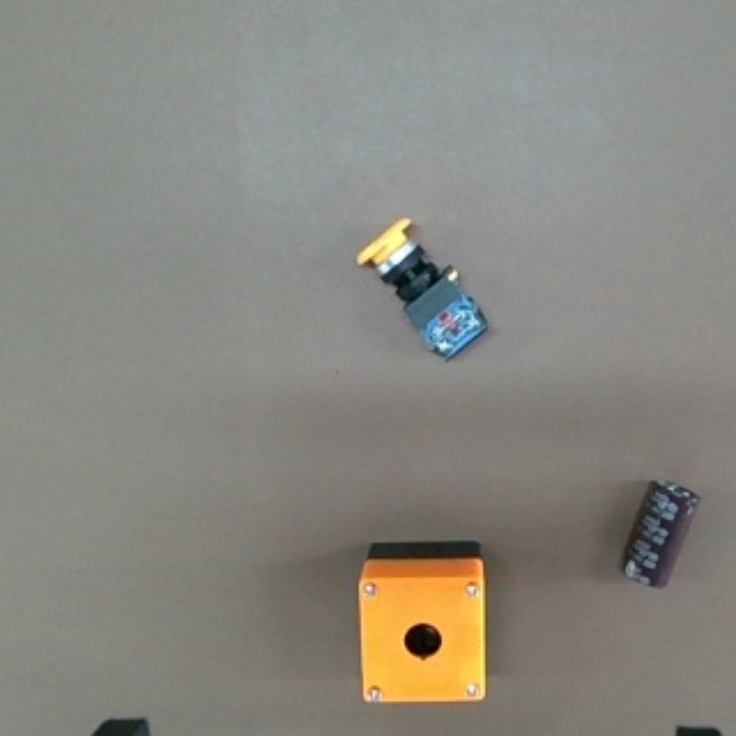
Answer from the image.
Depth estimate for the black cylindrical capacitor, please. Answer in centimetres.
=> It's about 54.6 cm away.
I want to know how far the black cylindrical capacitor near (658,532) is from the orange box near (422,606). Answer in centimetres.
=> Estimated: 15.1 cm.
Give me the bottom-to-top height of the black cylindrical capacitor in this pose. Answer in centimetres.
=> Its top is 3.0 cm up.
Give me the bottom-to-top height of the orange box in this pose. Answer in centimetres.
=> It's 6.1 cm tall.
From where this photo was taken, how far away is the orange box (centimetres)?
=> The camera is 51.9 cm from the orange box.
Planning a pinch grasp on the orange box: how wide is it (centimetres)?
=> I'd estimate 7.2 cm.
